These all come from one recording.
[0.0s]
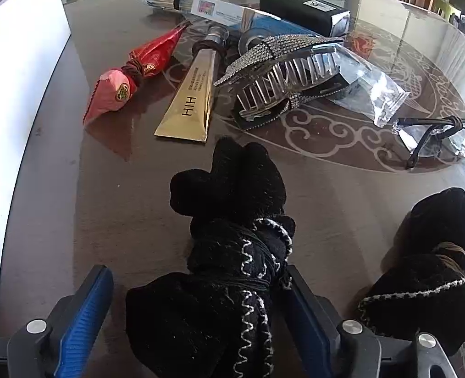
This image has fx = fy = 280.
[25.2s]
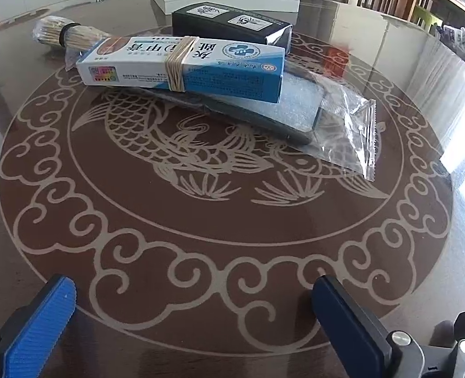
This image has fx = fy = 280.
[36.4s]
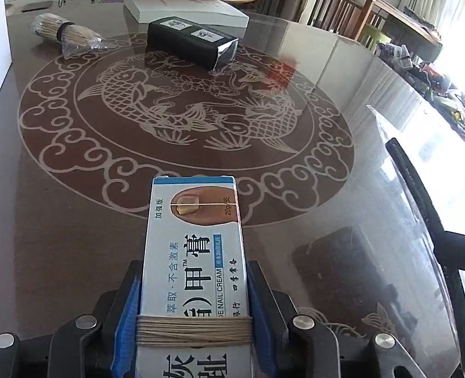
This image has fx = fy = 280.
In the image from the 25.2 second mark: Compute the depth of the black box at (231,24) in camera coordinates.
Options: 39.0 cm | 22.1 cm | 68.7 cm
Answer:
22.1 cm
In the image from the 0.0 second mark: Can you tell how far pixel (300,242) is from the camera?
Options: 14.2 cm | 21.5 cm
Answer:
14.2 cm
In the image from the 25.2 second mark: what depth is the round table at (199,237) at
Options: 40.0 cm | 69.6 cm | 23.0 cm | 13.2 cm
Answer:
13.2 cm
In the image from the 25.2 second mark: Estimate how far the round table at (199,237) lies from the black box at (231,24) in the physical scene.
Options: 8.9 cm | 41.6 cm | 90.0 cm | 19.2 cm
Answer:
19.2 cm
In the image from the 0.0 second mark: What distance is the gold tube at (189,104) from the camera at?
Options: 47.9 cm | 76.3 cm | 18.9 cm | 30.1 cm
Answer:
18.9 cm
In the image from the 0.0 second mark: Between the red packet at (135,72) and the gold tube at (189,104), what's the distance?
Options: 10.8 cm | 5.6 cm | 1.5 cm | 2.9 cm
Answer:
5.6 cm
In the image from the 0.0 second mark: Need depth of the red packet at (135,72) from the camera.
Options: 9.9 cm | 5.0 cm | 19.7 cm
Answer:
19.7 cm
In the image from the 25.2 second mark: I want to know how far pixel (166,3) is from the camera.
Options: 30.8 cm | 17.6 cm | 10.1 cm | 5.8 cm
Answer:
30.8 cm
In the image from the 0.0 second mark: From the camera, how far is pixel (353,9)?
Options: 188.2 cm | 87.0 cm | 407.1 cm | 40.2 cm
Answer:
40.2 cm
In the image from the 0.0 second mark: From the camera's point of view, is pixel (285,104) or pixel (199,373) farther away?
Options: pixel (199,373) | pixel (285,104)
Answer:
pixel (285,104)
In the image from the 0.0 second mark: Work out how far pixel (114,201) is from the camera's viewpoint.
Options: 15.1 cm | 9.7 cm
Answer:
15.1 cm
